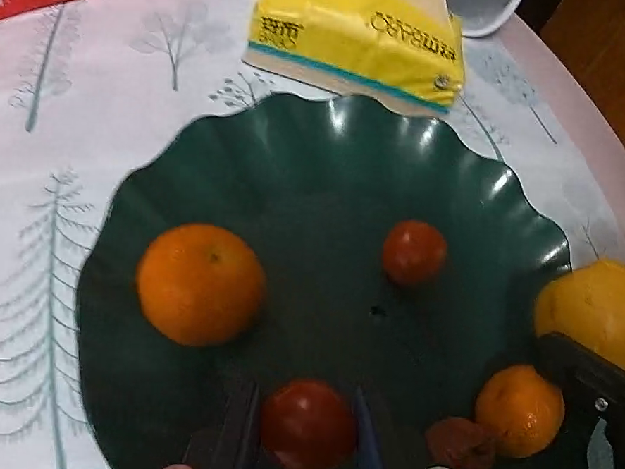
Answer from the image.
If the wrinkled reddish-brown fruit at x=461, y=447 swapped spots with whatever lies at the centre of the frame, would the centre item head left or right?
Right
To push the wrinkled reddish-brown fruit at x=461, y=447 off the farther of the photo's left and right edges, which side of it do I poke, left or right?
Right
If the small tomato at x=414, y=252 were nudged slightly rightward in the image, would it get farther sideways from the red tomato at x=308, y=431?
Yes
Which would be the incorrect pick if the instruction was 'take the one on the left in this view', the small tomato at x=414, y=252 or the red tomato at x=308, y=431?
The small tomato
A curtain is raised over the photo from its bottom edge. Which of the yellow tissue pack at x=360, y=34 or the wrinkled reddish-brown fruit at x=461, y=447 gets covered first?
The wrinkled reddish-brown fruit
